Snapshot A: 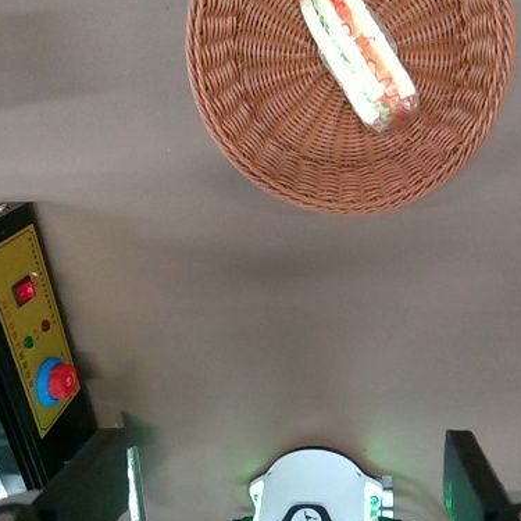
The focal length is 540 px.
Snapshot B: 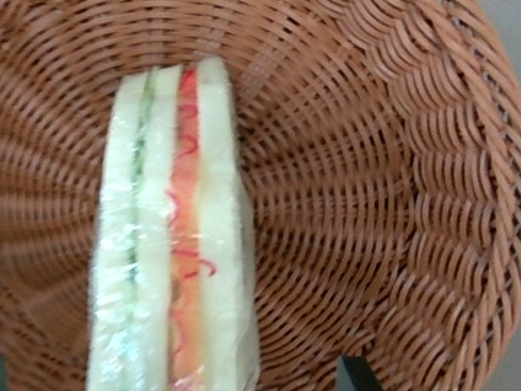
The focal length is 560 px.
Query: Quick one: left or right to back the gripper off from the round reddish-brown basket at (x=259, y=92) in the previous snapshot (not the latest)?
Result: right
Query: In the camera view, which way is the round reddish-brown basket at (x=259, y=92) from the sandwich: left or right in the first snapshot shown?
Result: left
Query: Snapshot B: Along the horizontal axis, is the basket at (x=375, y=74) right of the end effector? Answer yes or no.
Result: yes
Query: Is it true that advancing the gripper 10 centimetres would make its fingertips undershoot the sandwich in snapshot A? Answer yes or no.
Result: yes
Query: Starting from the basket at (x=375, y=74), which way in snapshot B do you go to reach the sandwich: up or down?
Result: down
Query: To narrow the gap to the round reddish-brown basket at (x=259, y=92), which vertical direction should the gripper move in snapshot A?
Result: up
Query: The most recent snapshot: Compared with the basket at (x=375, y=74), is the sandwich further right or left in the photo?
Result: left
